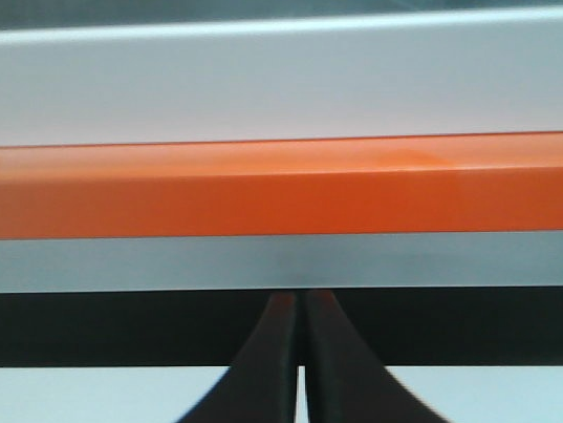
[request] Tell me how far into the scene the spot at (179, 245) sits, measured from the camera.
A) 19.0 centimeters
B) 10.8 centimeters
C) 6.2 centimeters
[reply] A)
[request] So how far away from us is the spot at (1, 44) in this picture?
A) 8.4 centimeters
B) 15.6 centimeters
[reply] B)
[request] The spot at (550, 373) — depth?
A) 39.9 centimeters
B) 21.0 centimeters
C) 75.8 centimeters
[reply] B)
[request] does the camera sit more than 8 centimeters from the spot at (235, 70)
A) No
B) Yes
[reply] B)
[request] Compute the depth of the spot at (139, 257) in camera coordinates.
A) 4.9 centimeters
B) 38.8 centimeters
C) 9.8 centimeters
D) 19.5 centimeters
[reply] D)
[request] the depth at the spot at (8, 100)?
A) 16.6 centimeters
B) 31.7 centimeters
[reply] A)
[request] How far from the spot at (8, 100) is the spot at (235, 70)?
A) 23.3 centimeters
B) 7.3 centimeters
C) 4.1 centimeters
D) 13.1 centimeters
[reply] B)
